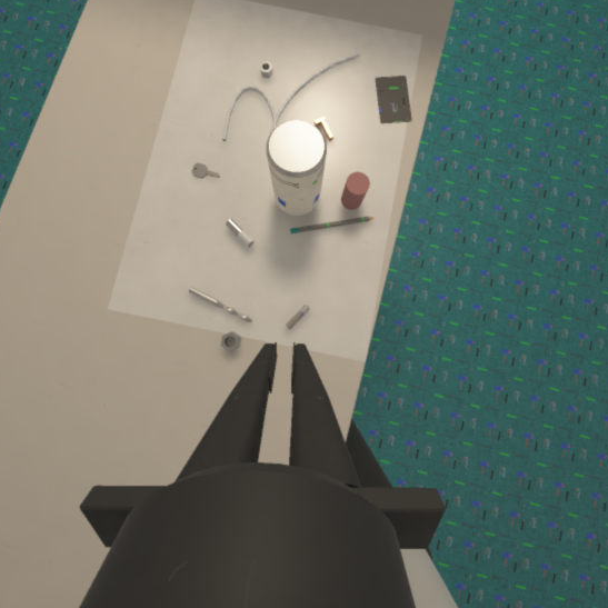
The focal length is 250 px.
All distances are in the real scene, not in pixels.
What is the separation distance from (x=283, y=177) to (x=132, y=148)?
29.7 cm

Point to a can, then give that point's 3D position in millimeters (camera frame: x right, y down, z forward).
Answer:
[297, 166], at (-8, -163, 301)

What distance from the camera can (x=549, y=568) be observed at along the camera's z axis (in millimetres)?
1146

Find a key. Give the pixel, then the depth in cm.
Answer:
[202, 171], 41.1 cm

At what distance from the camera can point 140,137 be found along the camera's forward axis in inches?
16.53

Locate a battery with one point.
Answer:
(298, 316)

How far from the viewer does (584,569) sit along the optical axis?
1.15 metres

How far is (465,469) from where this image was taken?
3.894 feet

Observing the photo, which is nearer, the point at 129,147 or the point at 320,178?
the point at 320,178

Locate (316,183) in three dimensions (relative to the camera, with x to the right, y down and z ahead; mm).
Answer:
(17, -158, 335)

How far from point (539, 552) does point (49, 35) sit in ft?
11.87

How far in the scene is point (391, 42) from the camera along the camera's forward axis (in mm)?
445

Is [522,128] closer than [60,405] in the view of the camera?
No

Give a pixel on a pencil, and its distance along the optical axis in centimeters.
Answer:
(330, 225), 40.0 centimeters

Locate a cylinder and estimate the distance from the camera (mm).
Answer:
(355, 190), 366 mm

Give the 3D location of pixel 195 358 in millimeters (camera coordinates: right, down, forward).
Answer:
(-165, 83, 383)

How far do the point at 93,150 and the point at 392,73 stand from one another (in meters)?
0.52

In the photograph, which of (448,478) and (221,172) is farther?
(448,478)

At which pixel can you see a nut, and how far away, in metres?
(226, 341), 0.380 metres

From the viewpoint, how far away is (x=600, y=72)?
142.4 cm

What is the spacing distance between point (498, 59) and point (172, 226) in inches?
81.25

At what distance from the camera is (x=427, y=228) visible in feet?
4.30

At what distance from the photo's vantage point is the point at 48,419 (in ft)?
1.22
